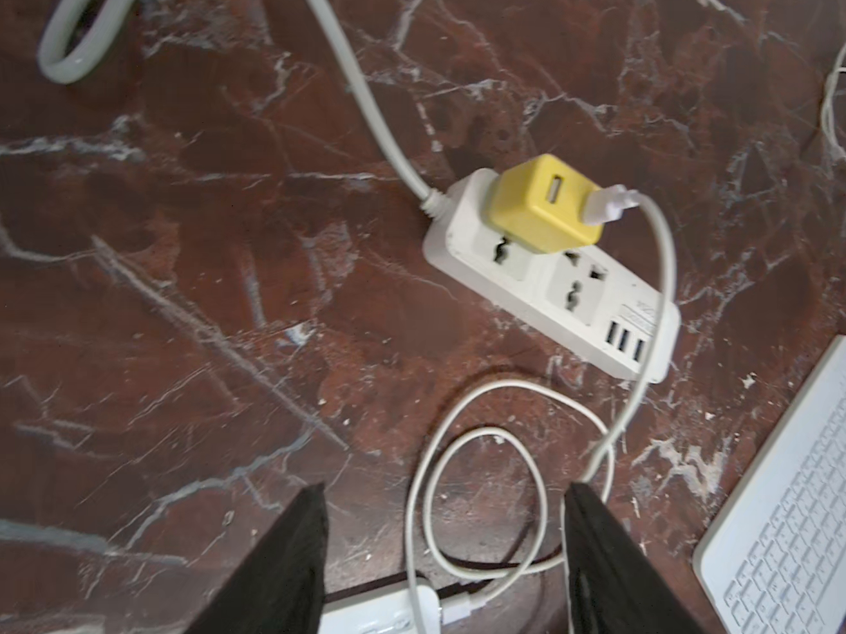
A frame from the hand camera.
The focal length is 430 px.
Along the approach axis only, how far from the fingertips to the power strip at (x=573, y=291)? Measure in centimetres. It's 14.2 centimetres.
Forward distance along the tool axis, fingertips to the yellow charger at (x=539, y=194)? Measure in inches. 4.3 inches or so.
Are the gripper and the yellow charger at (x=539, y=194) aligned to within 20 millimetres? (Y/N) N.
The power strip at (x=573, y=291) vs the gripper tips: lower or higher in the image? In the image, the power strip at (x=573, y=291) appears higher than the gripper tips.
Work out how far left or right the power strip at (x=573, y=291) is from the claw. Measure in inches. 2.8 inches right.
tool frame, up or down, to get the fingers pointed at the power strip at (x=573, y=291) Move the gripper down.
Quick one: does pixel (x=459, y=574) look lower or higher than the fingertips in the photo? In the photo, pixel (x=459, y=574) appears lower than the fingertips.
